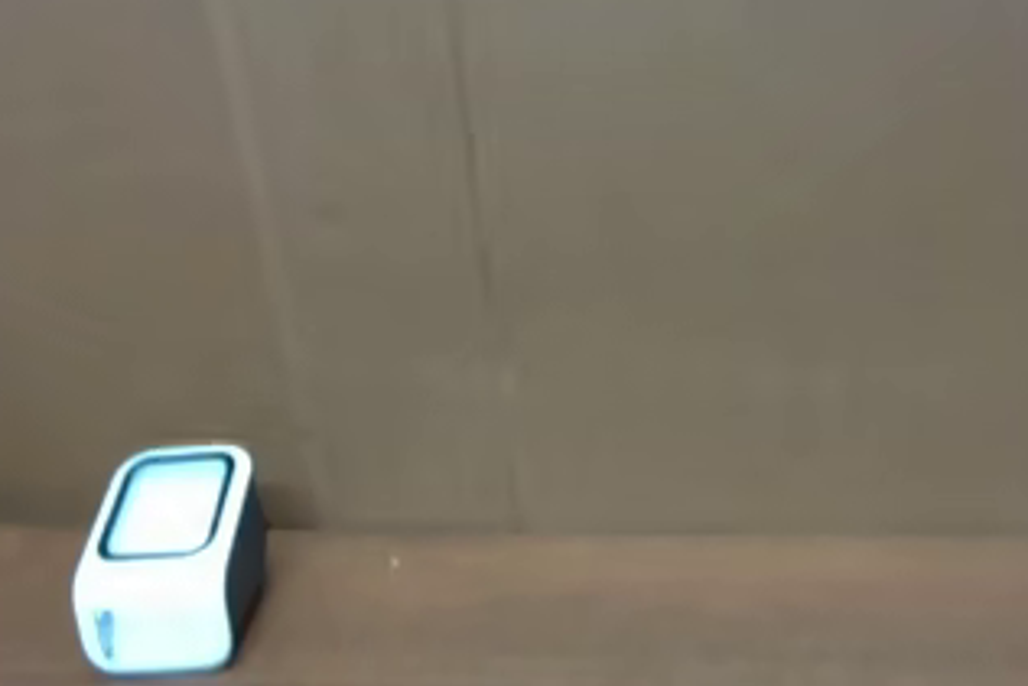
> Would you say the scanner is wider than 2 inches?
Yes.
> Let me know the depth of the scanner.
~23.7 inches.
